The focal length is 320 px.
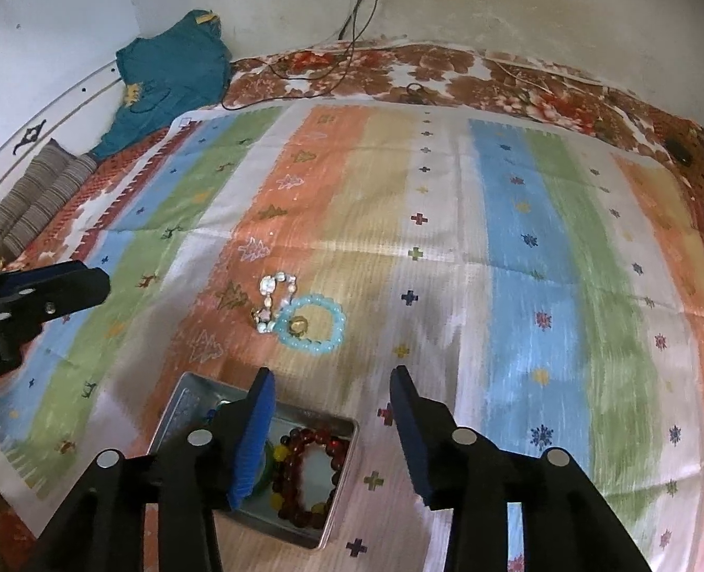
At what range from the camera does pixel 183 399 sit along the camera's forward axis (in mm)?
213

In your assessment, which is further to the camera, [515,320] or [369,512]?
[515,320]

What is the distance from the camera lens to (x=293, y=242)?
1.237 ft

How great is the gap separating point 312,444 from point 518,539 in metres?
0.193

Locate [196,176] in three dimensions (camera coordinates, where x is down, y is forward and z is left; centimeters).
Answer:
(-19.6, 49.7, 27.2)

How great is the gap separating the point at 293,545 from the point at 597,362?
1.031 feet

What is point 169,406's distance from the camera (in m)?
0.200

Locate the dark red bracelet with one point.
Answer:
(307, 476)

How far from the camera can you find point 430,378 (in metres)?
0.263

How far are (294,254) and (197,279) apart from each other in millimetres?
123

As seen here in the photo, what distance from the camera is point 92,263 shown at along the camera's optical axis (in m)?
0.400

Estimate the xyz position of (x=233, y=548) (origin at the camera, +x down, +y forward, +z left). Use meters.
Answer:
(0.206, 0.178, 0.091)

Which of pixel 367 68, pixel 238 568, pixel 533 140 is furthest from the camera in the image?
pixel 367 68

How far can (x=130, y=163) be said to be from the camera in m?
0.602

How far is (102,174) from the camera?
0.594 meters

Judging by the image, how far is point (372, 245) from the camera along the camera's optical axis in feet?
1.173

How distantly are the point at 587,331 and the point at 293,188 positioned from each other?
417 millimetres

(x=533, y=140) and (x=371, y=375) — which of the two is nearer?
(x=371, y=375)
